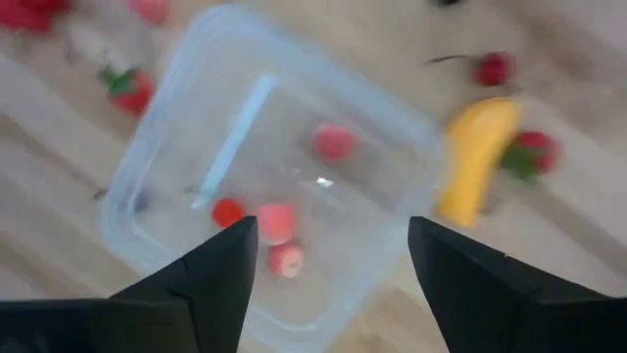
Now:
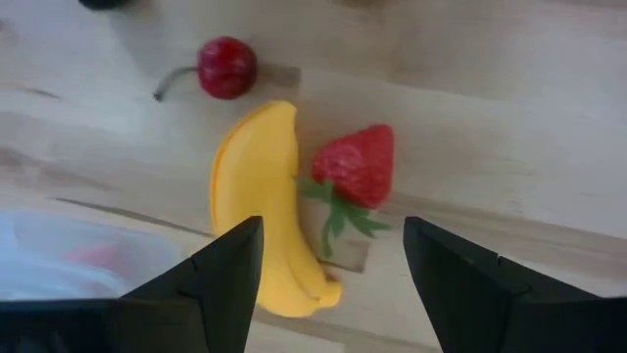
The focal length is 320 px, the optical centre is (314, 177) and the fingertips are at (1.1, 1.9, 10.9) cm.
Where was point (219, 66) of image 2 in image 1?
[487, 68]
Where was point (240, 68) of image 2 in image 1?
[498, 74]
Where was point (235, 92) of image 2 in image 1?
[487, 84]
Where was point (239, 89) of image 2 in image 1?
[490, 83]
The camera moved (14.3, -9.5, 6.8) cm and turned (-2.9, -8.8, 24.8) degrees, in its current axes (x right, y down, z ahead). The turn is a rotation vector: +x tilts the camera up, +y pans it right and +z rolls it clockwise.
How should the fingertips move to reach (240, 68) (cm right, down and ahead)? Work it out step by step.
Match in image 1: (498, 74)
Lens distortion: small
Without the rotation = (498, 74) rotated by (2.9, 8.8, -24.8) degrees = (500, -43)
Disparity in x = 500 − 240 = 260 px
Pixels from centre = 500 − 314 = 186 px
Depth = (focal length × move right − pixels from centre × move ahead) ÷ disparity = (320 × 14.3 − 186 × 6.8) ÷ 260 = (4576 − 1264.8) ÷ 260 = 3311.2 ÷ 260 = 12.7 cm
Right of the camera = (x − centre x) × depth ÷ focal length = (240 − 314) × 12.7 ÷ 320 = -2.9 cm
Down from the camera = (y − centre y) × depth ÷ focal length = (68 − 177) × 12.7 ÷ 320 = -4.3 cm
Offset = (right, down, depth) − fingertips = (-2.9, -4.3, 12.7) − (1.1, 1.9, 10.9) = (-4.0, -6.2, 1.8) cm
Would closing now pinch that exact spot? no
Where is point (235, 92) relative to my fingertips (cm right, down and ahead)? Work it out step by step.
Match in image 1: (487, 84)
Lens distortion: small
Without the rotation = (487, 84) rotated by (2.9, 8.8, -24.8) degrees = (492, -26)
Disparity in x = 492 − 235 = 257 px
Pixels from centre = 492 − 314 = 178 px
Depth = (focal length × move right − pixels from centre × move ahead) ÷ disparity = (320 × 14.3 − 178 × 6.8) ÷ 257 = (4576 − 1210.4) ÷ 257 = 3365.6 ÷ 257 = 13.1 cm
Right of the camera = (x − centre x) × depth ÷ focal length = (235 − 314) × 13.1 ÷ 320 = -3.2 cm
Down from the camera = (y − centre y) × depth ÷ focal length = (92 − 177) × 13.1 ÷ 320 = -3.5 cm
Offset = (right, down, depth) − fingertips = (-3.2, -3.5, 13.1) − (1.1, 1.9, 10.9) = (-4.3, -5.4, 2.2) cm
Would closing now pinch that exact spot? no
